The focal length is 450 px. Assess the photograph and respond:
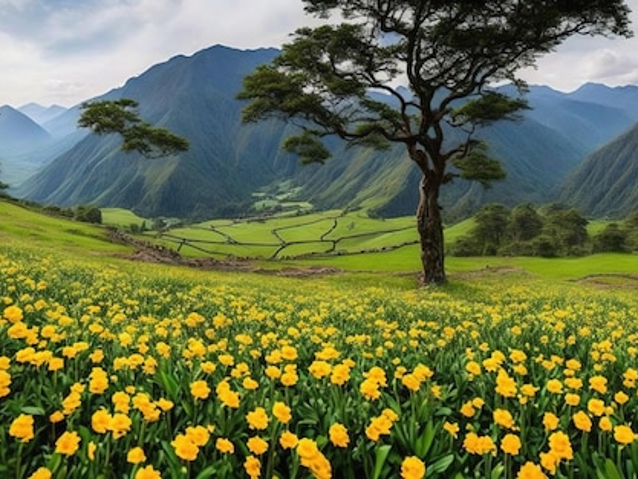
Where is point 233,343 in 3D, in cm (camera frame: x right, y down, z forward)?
(-94, 117, 529)

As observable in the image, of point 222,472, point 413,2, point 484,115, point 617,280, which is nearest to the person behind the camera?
point 222,472

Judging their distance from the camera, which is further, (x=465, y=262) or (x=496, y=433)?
(x=465, y=262)

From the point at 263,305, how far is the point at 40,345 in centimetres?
500

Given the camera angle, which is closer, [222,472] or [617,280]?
[222,472]

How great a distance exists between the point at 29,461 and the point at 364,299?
26.4 feet

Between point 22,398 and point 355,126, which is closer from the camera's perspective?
point 22,398

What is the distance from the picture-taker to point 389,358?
176 inches

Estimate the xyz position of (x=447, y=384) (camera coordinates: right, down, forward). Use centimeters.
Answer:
(117, 132, 400)

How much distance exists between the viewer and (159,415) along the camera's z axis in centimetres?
320

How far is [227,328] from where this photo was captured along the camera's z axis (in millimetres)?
6210

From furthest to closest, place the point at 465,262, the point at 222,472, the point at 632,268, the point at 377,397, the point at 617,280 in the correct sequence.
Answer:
1. the point at 465,262
2. the point at 632,268
3. the point at 617,280
4. the point at 377,397
5. the point at 222,472

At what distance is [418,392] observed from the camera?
12.3ft

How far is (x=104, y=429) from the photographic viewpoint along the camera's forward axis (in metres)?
2.68

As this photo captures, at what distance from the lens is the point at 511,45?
795 inches

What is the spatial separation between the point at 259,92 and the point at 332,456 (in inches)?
832

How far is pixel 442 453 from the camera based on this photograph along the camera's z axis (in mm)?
2891

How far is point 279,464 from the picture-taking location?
2.99 metres

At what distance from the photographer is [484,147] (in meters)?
26.3

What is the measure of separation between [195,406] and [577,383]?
115 inches

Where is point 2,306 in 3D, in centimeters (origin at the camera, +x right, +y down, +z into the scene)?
(-384, 83, 611)

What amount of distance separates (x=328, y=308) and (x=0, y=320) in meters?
4.98

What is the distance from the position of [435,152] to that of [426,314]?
713 inches
